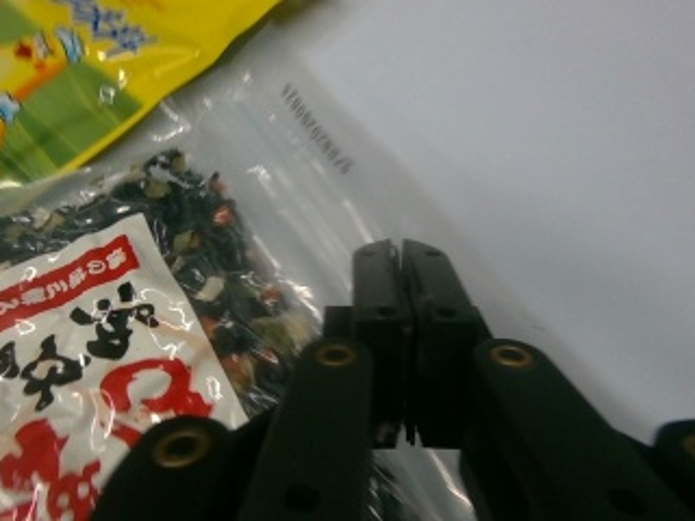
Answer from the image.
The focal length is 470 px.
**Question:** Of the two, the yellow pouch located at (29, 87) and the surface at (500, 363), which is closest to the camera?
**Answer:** the surface at (500, 363)

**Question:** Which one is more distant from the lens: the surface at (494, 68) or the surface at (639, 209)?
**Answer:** the surface at (494, 68)

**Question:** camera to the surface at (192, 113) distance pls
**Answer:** 17.9 cm

